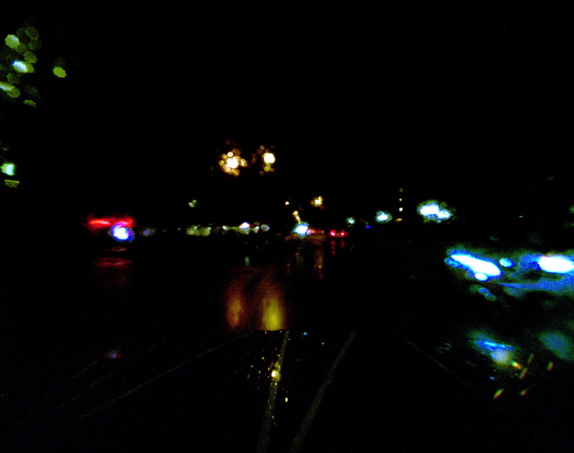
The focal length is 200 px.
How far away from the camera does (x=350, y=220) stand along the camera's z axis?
7221 cm

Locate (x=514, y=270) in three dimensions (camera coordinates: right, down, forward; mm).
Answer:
(4334, 806, 3854)

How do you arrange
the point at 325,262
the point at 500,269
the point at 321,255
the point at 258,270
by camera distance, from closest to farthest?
the point at 500,269, the point at 258,270, the point at 325,262, the point at 321,255

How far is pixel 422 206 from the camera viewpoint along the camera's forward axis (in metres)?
55.6

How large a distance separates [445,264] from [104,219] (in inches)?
1804

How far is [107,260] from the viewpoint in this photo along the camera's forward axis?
44.4 feet

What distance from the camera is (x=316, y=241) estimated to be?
29154mm

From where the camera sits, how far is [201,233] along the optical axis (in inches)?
2079

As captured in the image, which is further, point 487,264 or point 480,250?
point 480,250

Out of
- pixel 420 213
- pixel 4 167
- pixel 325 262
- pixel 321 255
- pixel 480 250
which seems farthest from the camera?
pixel 420 213

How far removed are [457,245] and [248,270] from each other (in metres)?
6.97

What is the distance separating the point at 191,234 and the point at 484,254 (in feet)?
172

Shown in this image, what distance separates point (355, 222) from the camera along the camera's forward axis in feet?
234

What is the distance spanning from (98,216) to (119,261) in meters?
30.5

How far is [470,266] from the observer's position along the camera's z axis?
394 cm

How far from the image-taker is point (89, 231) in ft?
117

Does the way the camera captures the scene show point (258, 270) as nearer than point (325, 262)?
Yes

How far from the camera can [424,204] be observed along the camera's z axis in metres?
55.4

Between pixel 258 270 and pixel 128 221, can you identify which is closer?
pixel 258 270

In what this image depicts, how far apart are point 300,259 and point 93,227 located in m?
36.9

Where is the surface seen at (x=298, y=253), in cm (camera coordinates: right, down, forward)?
(77, 179, 1461)

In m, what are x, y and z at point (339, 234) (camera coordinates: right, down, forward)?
(7.26, 0.84, 28.42)

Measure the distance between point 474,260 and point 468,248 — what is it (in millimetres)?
525
